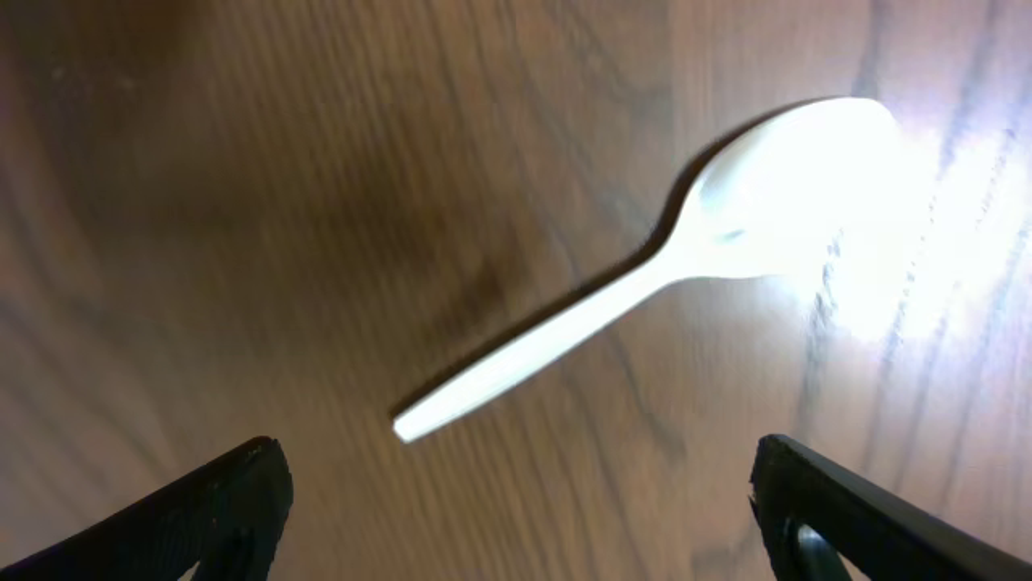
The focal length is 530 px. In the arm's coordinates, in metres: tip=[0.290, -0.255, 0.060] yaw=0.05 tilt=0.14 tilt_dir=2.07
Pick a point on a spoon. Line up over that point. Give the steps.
Spoon: at (782, 186)
Going straight down, the gripper lands at: (525, 338)
Gap right in the picture ≈ 0.068 m
Gap up in the picture ≈ 0.047 m
Picture right, in the arm's axes = (cos(yaw), sin(yaw)) = (cos(0.05), sin(0.05)) = (0.999, 0.050)
Picture up, in the arm's axes = (-sin(yaw), cos(yaw)) = (-0.050, 0.999)
Move = gap right · picture right + gap up · picture up = 0.068 · (0.999, 0.050) + 0.047 · (-0.050, 0.999) = (0.066, 0.050) m
Target = tip + move = (0.290, -0.255) + (0.066, 0.050) = (0.356, -0.205) m
Length of the move = √(0.066² + 0.050²) = 0.083 m
Already lined up (within 0.02 m)? 0.083 ≥ 0.02, so no
